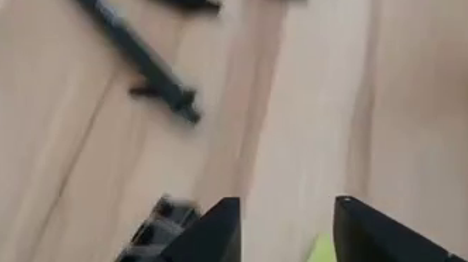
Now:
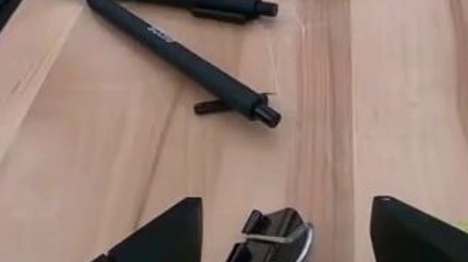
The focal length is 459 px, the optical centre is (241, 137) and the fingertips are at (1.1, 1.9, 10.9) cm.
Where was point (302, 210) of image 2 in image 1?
[204, 201]
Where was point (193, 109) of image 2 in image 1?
[127, 90]
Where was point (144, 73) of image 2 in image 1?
[87, 41]
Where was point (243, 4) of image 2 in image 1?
out of view
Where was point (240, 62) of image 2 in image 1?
[178, 50]
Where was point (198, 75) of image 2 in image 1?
[136, 59]
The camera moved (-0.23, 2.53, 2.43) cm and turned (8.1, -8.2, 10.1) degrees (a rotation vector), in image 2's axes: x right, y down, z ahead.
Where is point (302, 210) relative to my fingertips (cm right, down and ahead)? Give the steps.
Same point in image 1: (204, 201)
Lens distortion: small
With the camera's turn undone = (204, 201) rotated by (-8.1, 8.2, -10.1) degrees = (287, 269)
Shift in y = 269 − 210 = 59 px
Pixels from centre = 269 − 137 = 132 px
Depth = (focal length × move down − pixels from centre × move ahead) ÷ shift = (459 × 2.53 − 132 × 2.43) ÷ 59 = (1161.27 − 320.76) ÷ 59 = 840.51 ÷ 59 = 14.2 cm
Right of the camera = (x − centre x) × depth ÷ focal length = (302 − 241) × 14.2 ÷ 459 = 1.9 cm
Down from the camera = (y − centre y) × depth ÷ focal length = (210 − 137) × 14.2 ÷ 459 = 2.3 cm
Offset = (right, down, depth) − fingertips = (1.9, 2.3, 14.2) − (1.1, 1.9, 10.9) = (0.8, 0.4, 3.3) cm
Between the fingers? no
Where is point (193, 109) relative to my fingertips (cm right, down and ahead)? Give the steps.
Same point in image 1: (127, 90)
Lens distortion: small
With the camera's turn undone = (127, 90) rotated by (-8.1, 8.2, -10.1) degrees = (194, 170)
Shift in y = 170 − 109 = 61 px
Pixels from centre = 170 − 137 = 33 px
Depth = (focal length × move down − pixels from centre × move ahead) ÷ shift = (459 × 2.53 − 33 × 2.43) ÷ 61 = (1161.27 − 80.19) ÷ 61 = 1081.08 ÷ 61 = 17.7 cm
Right of the camera = (x − centre x) × depth ÷ focal length = (193 − 241) × 17.7 ÷ 459 = -1.9 cm
Down from the camera = (y − centre y) × depth ÷ focal length = (109 − 137) × 17.7 ÷ 459 = -1.1 cm
Offset = (right, down, depth) − fingertips = (-1.9, -1.1, 17.7) − (1.1, 1.9, 10.9) = (-3.0, -3.0, 6.8) cm
Between the fingers? no
